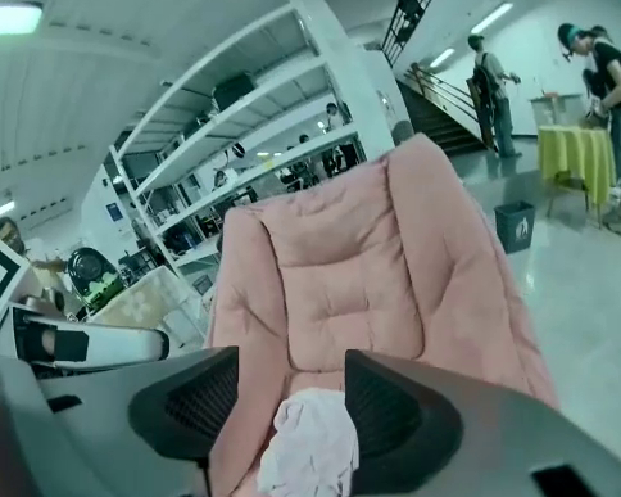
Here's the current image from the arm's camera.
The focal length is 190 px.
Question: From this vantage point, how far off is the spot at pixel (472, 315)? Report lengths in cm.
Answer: 24.4 centimeters

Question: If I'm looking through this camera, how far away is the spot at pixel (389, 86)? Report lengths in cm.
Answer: 236.2 centimeters

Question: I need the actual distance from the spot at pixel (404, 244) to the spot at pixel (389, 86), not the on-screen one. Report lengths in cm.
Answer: 325.1 centimeters

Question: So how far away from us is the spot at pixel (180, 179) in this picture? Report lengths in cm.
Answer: 178.1 centimeters

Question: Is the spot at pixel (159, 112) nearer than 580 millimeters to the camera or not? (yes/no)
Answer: no

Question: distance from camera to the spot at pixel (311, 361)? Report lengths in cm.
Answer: 45.5 centimeters

